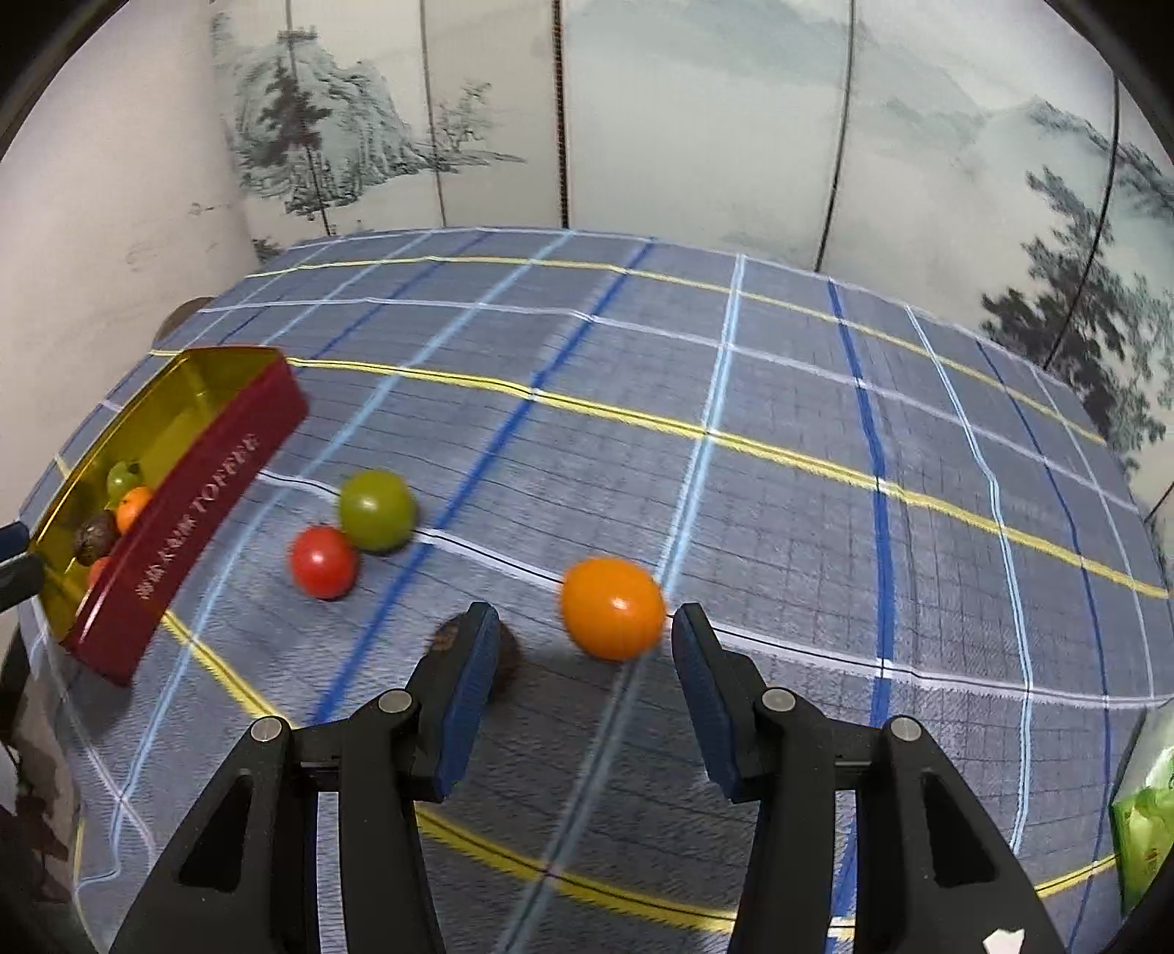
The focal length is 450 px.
Any idea how wide the orange fruit @ [609, 601] is, in millimeters?

approximately 36 mm

The orange fruit @ [609, 601] and the green ball-shaped fruit @ [376, 505]: which of them is farther from the lens?

the green ball-shaped fruit

